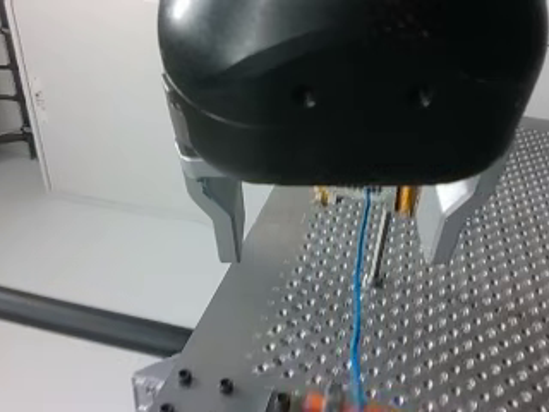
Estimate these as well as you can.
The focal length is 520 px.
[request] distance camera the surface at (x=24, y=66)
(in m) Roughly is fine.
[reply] 1.7 m.
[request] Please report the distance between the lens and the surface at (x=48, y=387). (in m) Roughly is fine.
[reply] 1.2 m.
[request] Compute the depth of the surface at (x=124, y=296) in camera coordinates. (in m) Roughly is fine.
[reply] 1.5 m.
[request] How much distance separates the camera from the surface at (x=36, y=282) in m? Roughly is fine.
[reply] 1.5 m.
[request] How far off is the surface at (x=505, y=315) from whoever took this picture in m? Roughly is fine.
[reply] 0.4 m.
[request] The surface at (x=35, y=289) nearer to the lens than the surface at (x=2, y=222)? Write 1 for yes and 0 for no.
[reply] 1
